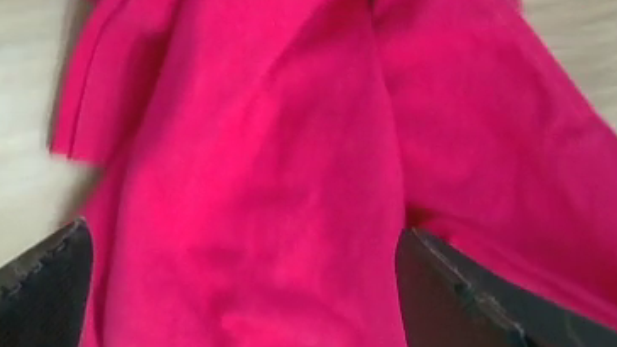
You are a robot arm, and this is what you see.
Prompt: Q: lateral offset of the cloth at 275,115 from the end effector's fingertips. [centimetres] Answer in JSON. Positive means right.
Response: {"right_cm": 1.0}

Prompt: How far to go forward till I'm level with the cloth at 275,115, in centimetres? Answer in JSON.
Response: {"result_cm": 13.9}

